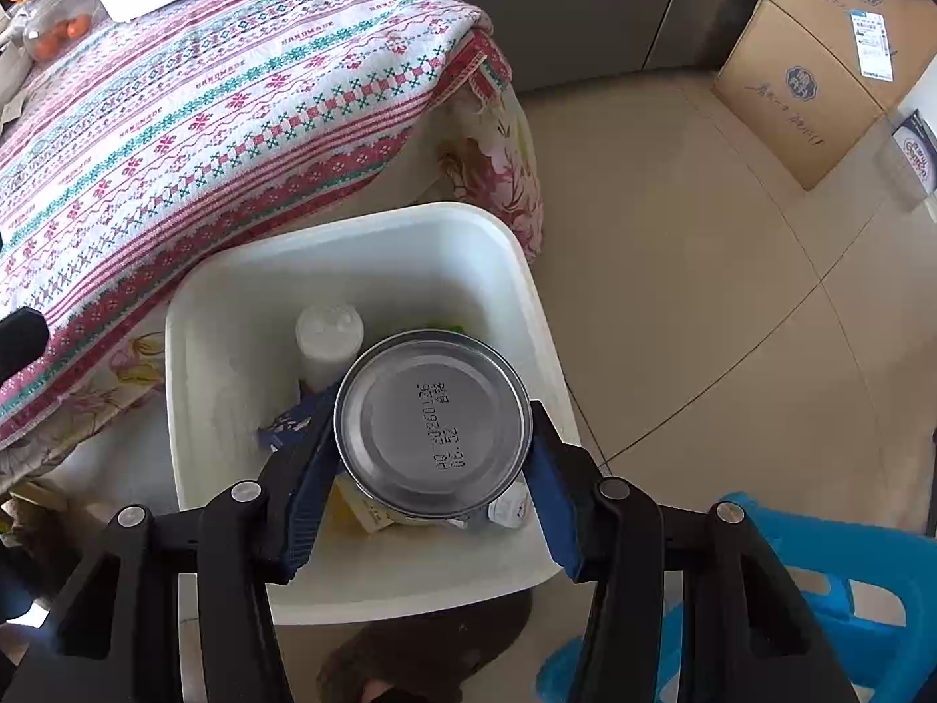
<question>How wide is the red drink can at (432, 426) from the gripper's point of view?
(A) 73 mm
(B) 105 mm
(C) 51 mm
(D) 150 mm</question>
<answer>C</answer>
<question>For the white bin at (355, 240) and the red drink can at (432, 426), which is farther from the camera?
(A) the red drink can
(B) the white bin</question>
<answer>B</answer>
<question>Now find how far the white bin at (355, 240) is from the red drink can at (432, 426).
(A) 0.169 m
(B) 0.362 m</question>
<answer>A</answer>
